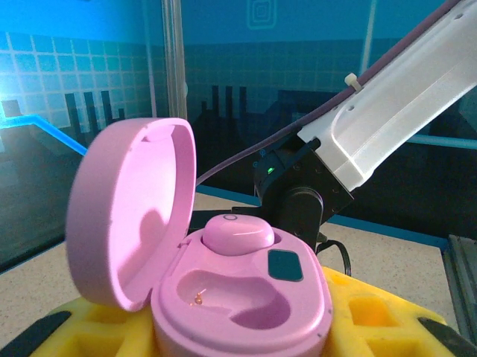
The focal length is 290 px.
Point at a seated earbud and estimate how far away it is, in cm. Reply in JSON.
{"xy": [238, 232], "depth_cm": 8.9}
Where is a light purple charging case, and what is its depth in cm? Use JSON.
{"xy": [246, 312], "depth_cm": 6.8}
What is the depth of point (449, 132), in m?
0.579
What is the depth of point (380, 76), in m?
0.221
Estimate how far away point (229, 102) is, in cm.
79.1
